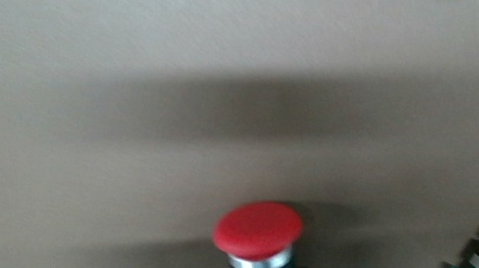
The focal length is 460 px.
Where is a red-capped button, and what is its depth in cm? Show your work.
Position in the image: (256, 231)
Edges: (214, 231), (301, 231)
Apparent size = 301 - 214 = 87 px
Real size ≈ 3.8 cm
Distance = focal length · real size / apparent size = 460 · 3.8 / 87 = 20.1 cm
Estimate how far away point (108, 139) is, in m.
0.205
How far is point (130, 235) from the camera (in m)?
0.217
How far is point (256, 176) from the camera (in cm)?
21.5
